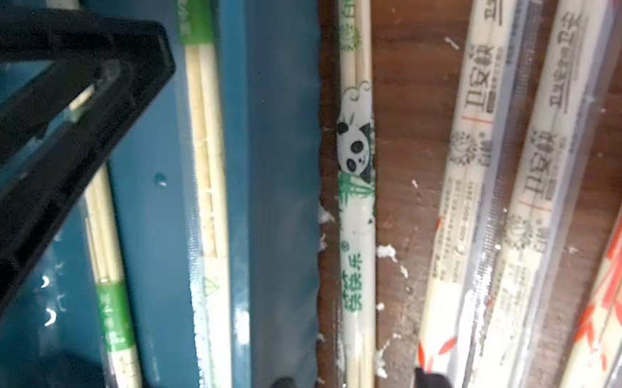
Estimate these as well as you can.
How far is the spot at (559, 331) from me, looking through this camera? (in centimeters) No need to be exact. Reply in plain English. From where the picture was taken, the spot at (559, 331) is about 15 centimeters away.
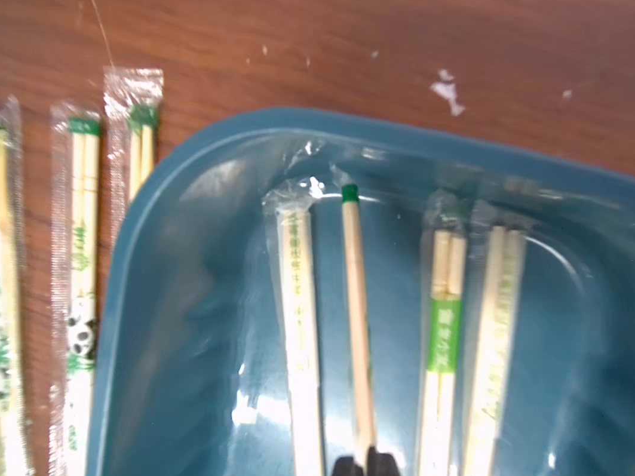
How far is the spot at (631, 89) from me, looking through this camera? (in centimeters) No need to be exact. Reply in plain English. From where the picture was taken, the spot at (631, 89) is about 15 centimeters away.
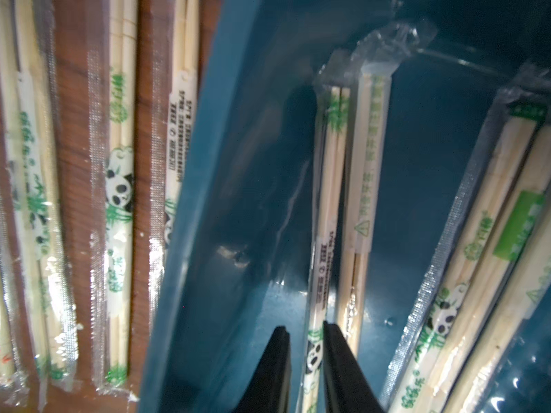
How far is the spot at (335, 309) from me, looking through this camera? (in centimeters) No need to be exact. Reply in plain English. From where the picture was taken, the spot at (335, 309) is about 11 centimeters away.
